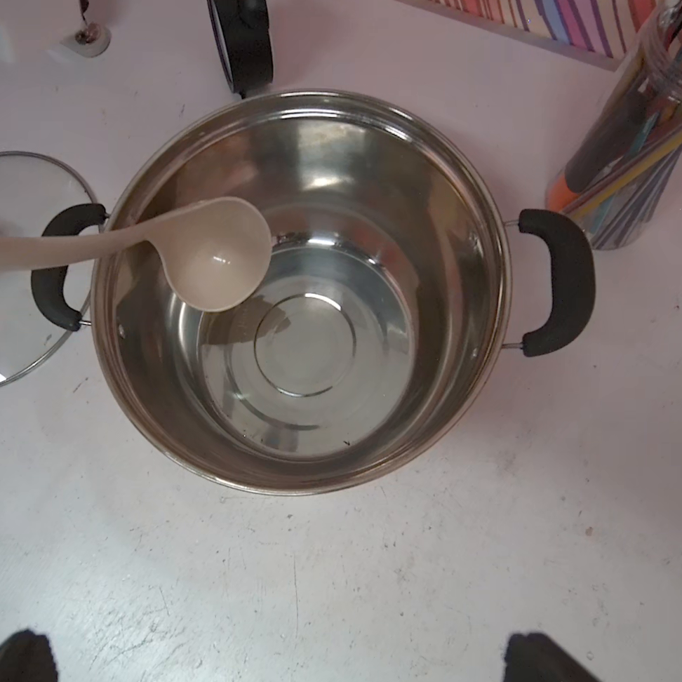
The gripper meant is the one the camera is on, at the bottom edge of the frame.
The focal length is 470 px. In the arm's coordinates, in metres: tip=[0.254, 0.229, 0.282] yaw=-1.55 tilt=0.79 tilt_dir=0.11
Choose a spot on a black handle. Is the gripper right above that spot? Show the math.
Black handle: pixel (556, 228)
Going straight down, the gripper lands at: (323, 587)
Error right in the image ≈ 0.144 m
Error up in the image ≈ 0.193 m
Image right, in the arm's axes = (cos(yaw), sin(yaw)) = (cos(-1.55), sin(-1.55)) = (0.021, -1.000)
Image up, in the arm's axes = (-sin(yaw), cos(yaw)) = (1.000, 0.021)
Move = error right × image right + error up × image up = 0.144 × (0.021, -1.000) + 0.193 × (1.000, 0.021) = (0.196, -0.140) m
Target = tip + move = (0.254, 0.229) + (0.196, -0.140) = (0.450, 0.089) m
Distance to move = √(0.196² + (-0.140)²) = 0.241 m
Lined up (within 0.02 m)? 0.241 ≥ 0.02, so no
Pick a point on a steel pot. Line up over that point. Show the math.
Steel pot: pixel (298, 391)
Going straight down, the gripper lands at: (323, 587)
Error right in the image ≈ -0.019 m
Error up in the image ≈ 0.147 m
Image right, in the arm's axes = (cos(yaw), sin(yaw)) = (cos(-1.55), sin(-1.55)) = (0.021, -1.000)
Image up, in the arm's axes = (-sin(yaw), cos(yaw)) = (1.000, 0.021)
Move = error right × image right + error up × image up = -0.019 × (0.021, -1.000) + 0.147 × (1.000, 0.021) = (0.147, 0.022) m
Target = tip + move = (0.254, 0.229) + (0.147, 0.022) = (0.401, 0.251) m
Distance to move = √(0.147² + 0.022²) = 0.149 m
Lined up before moving (within 0.02 m)? 0.149 ≥ 0.02, so no
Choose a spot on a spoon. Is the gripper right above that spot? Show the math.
Spoon: pixel (209, 240)
Going straight down, the gripper lands at: (323, 587)
Error right in the image ≈ -0.083 m
Error up in the image ≈ 0.242 m
Image right, in the arm's axes = (cos(yaw), sin(yaw)) = (cos(-1.55), sin(-1.55)) = (0.021, -1.000)
Image up, in the arm's axes = (-sin(yaw), cos(yaw)) = (1.000, 0.021)
Move = error right × image right + error up × image up = -0.083 × (0.021, -1.000) + 0.242 × (1.000, 0.021) = (0.240, 0.088) m
Target = tip + move = (0.254, 0.229) + (0.240, 0.088) = (0.494, 0.317) m
Distance to move = √(0.240² + 0.088²) = 0.256 m
Lined up (within 0.02 m)? 0.256 ≥ 0.02, so no
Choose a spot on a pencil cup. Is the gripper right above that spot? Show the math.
Pencil cup: pixel (672, 117)
Going straight down, the gripper lands at: (323, 587)
Error right in the image ≈ 0.222 m
Error up in the image ≈ 0.260 m
Image right, in the arm's axes = (cos(yaw), sin(yaw)) = (cos(-1.55), sin(-1.55)) = (0.021, -1.000)
Image up, in the arm's axes = (-sin(yaw), cos(yaw)) = (1.000, 0.021)
Move = error right × image right + error up × image up = 0.222 × (0.021, -1.000) + 0.260 × (1.000, 0.021) = (0.265, -0.217) m
Target = tip + move = (0.254, 0.229) + (0.265, -0.217) = (0.519, 0.012) m
Distance to move = √(0.265² + (-0.217)²) = 0.343 m
Lined up (within 0.02 m)? 0.343 ≥ 0.02, so no
